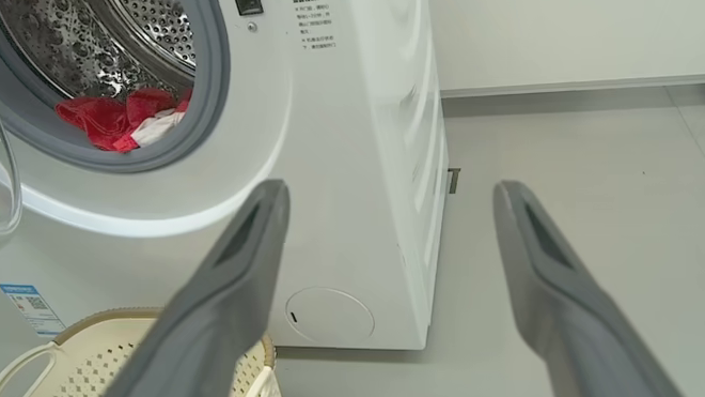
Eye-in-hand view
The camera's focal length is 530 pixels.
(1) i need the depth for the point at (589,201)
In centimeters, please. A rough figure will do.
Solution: ~76 centimeters
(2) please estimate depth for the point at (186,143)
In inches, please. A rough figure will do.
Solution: ~19 inches
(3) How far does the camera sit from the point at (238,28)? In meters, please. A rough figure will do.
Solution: ~0.42 meters
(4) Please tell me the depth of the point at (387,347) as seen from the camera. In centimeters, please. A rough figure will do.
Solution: ~62 centimeters
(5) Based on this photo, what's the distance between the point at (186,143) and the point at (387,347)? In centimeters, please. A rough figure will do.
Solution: ~32 centimeters
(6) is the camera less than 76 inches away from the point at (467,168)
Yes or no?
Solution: Yes
